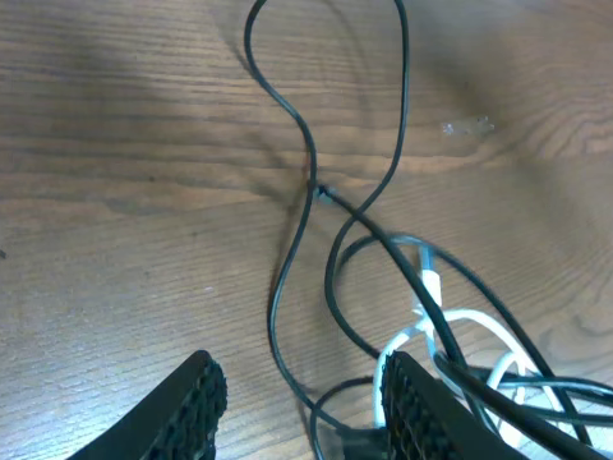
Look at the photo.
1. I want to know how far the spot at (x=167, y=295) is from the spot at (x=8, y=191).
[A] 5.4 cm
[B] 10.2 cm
B
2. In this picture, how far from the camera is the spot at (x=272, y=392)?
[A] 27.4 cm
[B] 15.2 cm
A
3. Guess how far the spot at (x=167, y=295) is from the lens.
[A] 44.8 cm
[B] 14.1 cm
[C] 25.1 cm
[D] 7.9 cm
C
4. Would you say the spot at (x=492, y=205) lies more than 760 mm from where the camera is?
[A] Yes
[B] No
B
